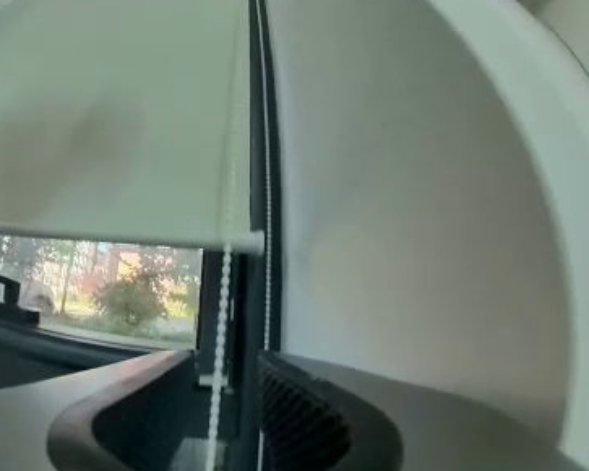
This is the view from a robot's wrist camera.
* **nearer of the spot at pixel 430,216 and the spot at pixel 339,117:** The spot at pixel 430,216
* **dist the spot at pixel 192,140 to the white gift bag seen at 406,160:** White gift bag not visible
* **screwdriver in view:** No
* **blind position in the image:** 64,99
